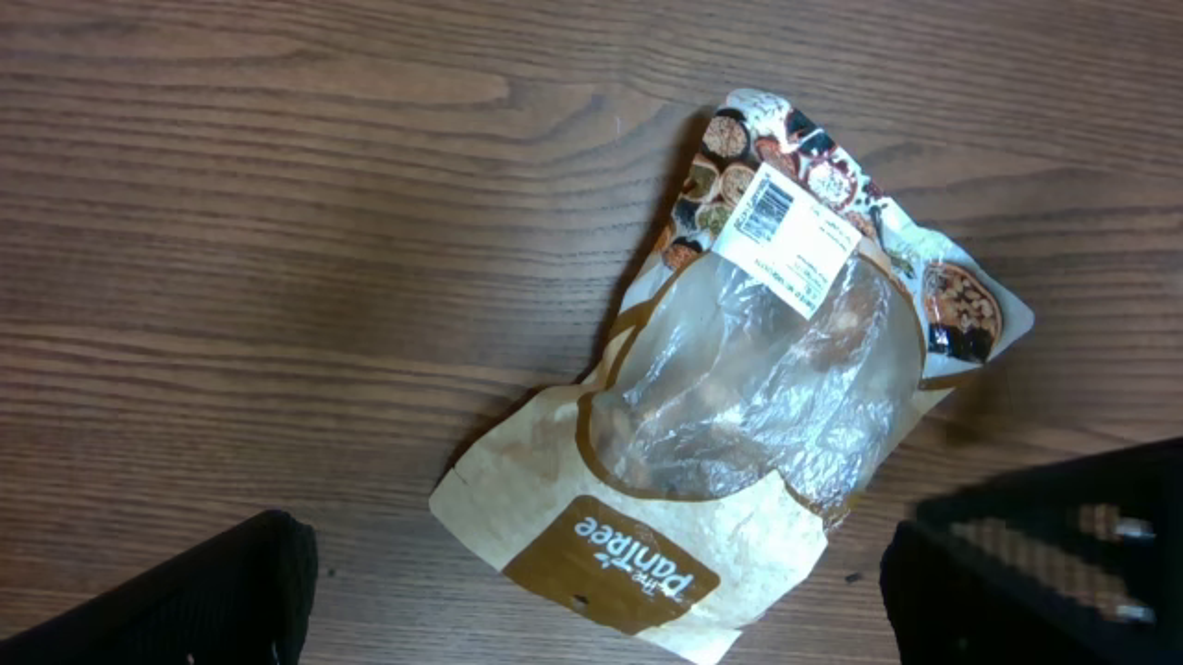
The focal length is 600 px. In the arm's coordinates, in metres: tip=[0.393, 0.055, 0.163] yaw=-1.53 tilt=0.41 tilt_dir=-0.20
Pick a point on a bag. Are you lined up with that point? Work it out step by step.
Bag: at (651, 495)
Where the gripper would land: (553, 390)
Gap right in the picture ≈ 0.035 m
Gap up in the picture ≈ -0.032 m
Picture right, in the arm's axes = (cos(yaw), sin(yaw)) = (cos(-1.53), sin(-1.53)) = (0.041, -0.999)
Picture up, in the arm's axes = (-sin(yaw), cos(yaw)) = (0.999, 0.041)
Move = gap right × picture right + gap up × picture up = 0.035 × (0.041, -0.999) + (-0.032) × (0.999, 0.041) = (-0.031, -0.036) m
New position = tip + move = (0.393, 0.055) + (-0.031, -0.036) = (0.362, 0.019) m
Distance to move = √((-0.031)² + (-0.036)²) = 0.048 m
Lined up (within 0.02 m)? 0.048 ≥ 0.02, so no
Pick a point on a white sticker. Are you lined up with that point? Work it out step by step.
White sticker: at (786, 239)
Where the gripper would land: (553, 390)
Gap right in the picture ≈ 0.082 m
Gap up in the picture ≈ 0.062 m
Picture right, in the arm's axes = (cos(yaw), sin(yaw)) = (cos(-1.53), sin(-1.53)) = (0.041, -0.999)
Picture up, in the arm's axes = (-sin(yaw), cos(yaw)) = (0.999, 0.041)
Move = gap right × picture right + gap up × picture up = 0.082 × (0.041, -0.999) + 0.062 × (0.999, 0.041) = (0.065, -0.079) m
New position = tip + move = (0.393, 0.055) + (0.065, -0.079) = (0.458, -0.024) m
Distance to move = √(0.065² + (-0.079)²) = 0.102 m
Lined up (within 0.02 m)? 0.102 ≥ 0.02, so no
